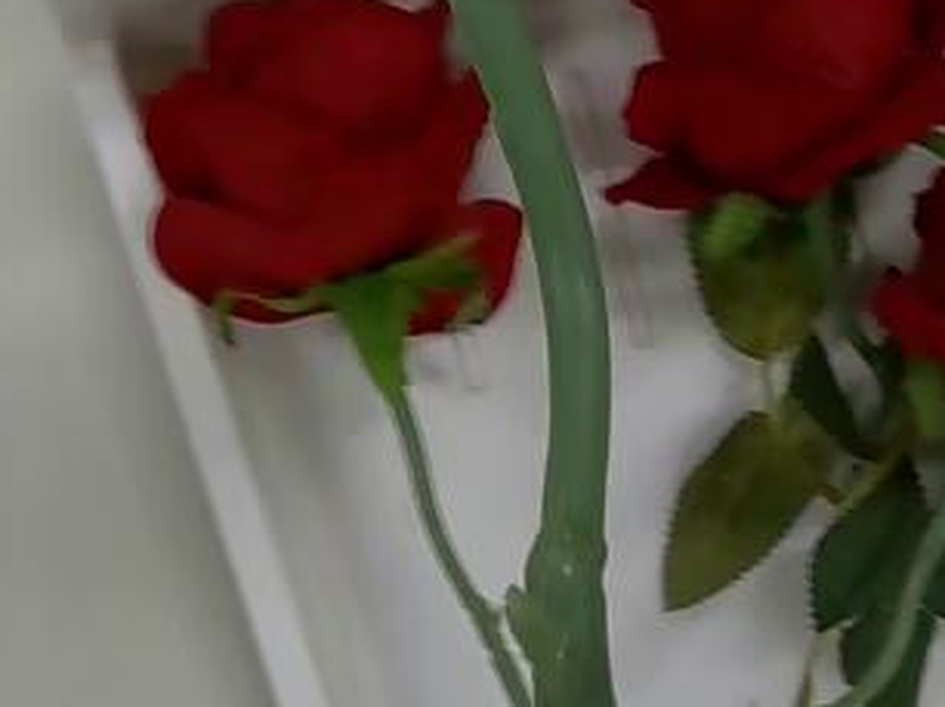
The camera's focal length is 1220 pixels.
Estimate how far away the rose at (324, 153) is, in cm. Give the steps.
Actual size ≈ 7.1 cm
Edges: (155, 163), (472, 145)
Size in the image = √((472 - 155)² + (163 - 145)²) = 318 px
Distance = focal length × actual size / size in the image = 1220 × 7.1 / 318 = 27.2 cm
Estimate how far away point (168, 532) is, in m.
0.346
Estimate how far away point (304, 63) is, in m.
0.251
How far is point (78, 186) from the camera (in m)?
0.333
